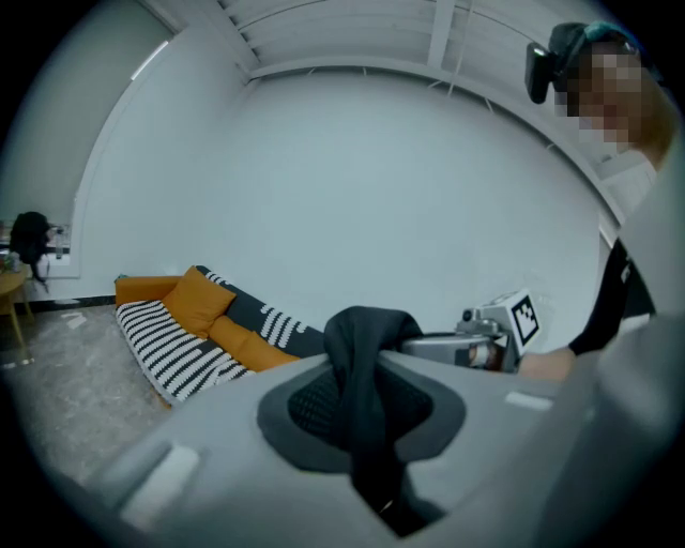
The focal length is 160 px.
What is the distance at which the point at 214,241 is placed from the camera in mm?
1247

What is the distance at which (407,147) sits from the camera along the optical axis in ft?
3.47

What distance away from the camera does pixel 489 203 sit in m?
0.97

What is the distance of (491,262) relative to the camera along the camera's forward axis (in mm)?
976

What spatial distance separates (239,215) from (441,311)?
5.899 ft

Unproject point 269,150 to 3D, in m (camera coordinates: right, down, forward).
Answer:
(-0.720, -1.171, 1.209)

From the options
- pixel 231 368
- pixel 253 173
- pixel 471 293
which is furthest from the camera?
pixel 253 173

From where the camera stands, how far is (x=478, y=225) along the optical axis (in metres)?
0.99

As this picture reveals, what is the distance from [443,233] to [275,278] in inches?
50.08

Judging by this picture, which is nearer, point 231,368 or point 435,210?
point 231,368

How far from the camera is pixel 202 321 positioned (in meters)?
0.95

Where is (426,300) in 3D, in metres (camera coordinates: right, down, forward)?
(0.555, 0.175, 1.040)

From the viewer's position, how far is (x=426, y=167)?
3.412ft

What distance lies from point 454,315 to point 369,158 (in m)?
1.34

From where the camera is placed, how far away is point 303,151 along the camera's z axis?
1165 mm

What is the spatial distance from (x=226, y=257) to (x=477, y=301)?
6.769 feet

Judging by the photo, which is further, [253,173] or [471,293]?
[253,173]
